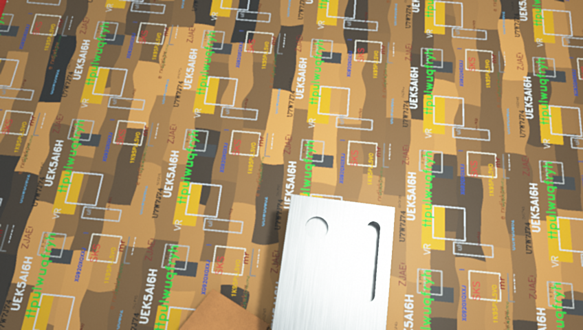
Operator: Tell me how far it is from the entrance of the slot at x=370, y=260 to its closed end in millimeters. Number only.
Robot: 20
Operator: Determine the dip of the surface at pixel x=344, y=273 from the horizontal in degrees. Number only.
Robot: 0
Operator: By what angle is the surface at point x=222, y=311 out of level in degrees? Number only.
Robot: 34
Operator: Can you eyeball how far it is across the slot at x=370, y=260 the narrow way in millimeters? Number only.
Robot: 17
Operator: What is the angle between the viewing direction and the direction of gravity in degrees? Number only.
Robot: 19
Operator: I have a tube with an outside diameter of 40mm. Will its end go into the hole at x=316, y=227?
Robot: No
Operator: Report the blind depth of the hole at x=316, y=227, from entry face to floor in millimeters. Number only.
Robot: 9
